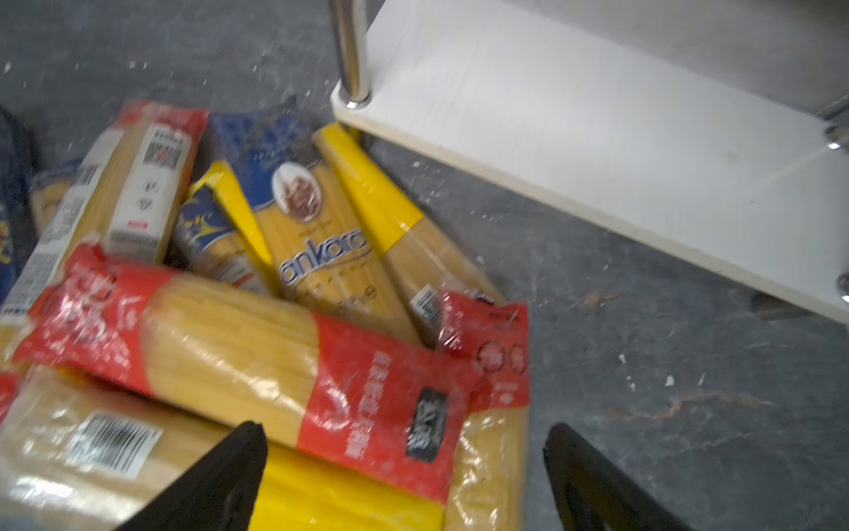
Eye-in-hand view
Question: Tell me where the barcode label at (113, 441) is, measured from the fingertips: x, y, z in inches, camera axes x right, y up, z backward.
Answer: -6.5, -1.7, -2.9

